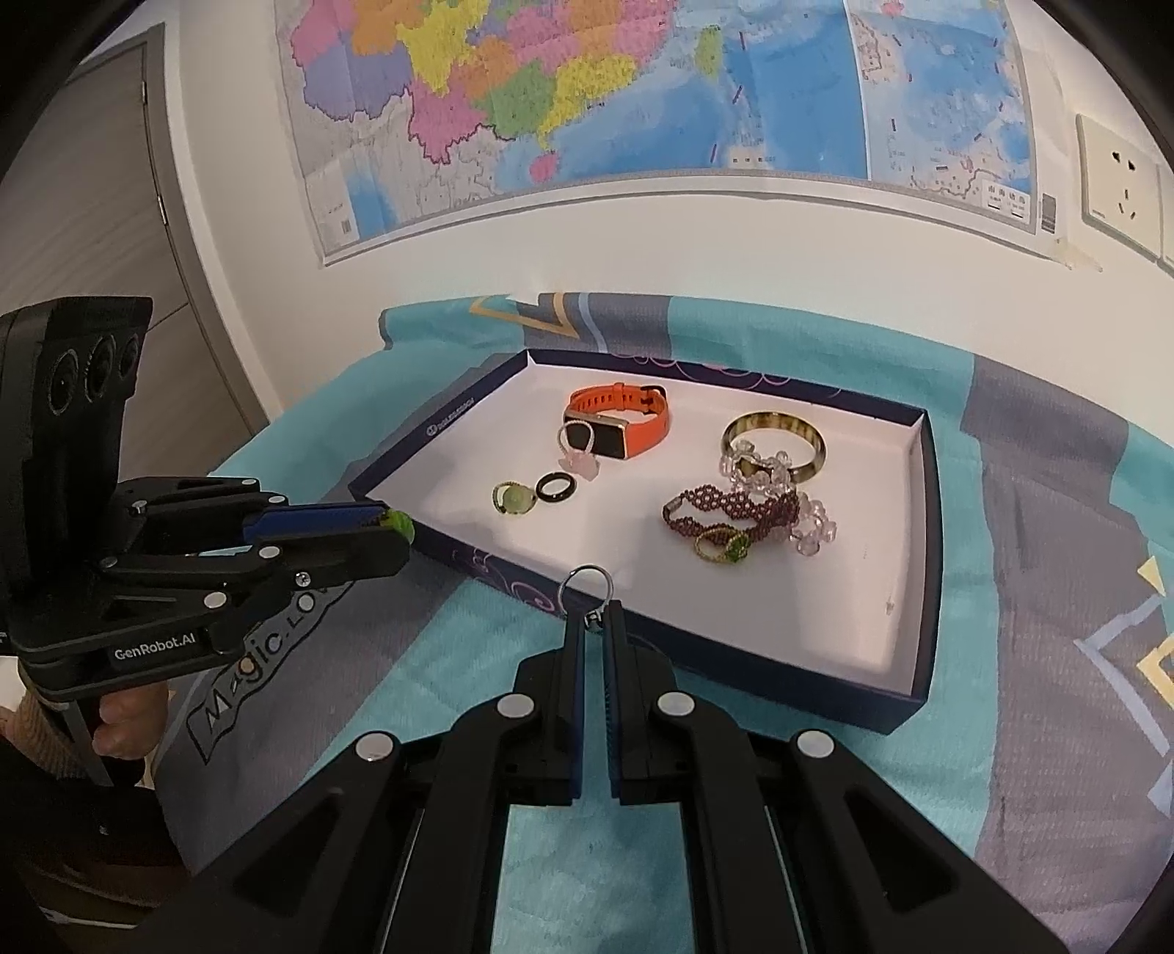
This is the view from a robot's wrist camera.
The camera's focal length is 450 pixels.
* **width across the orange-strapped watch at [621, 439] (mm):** 62
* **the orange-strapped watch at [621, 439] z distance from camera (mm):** 252
